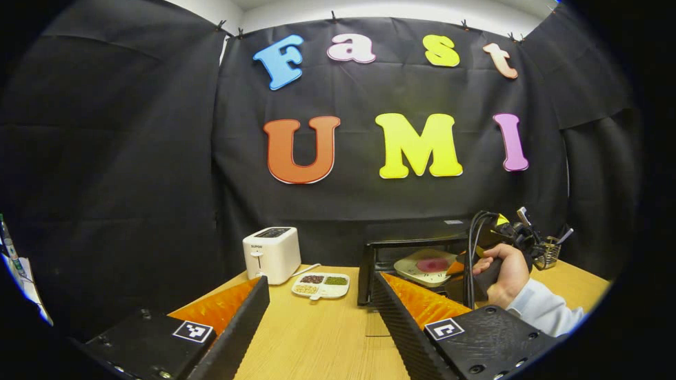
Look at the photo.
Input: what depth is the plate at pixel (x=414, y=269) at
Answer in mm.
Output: Around 491 mm.
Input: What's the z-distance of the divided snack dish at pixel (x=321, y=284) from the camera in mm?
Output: About 540 mm from the camera.
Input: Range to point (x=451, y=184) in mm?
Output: About 769 mm from the camera.
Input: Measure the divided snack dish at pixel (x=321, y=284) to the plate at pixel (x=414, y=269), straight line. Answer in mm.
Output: Approximately 247 mm.
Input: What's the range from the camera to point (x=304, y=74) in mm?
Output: It's 845 mm away.
